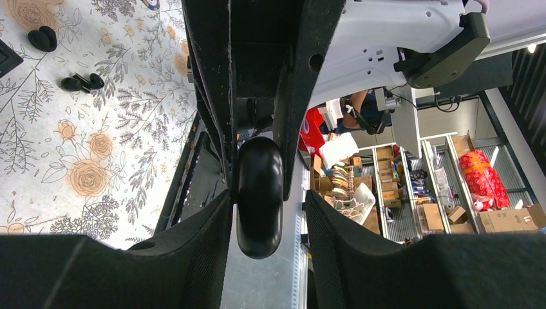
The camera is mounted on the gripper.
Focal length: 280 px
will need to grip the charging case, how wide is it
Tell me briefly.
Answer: 23mm
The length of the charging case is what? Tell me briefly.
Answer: 64mm end to end.
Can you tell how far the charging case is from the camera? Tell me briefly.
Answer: Looks like 139mm.
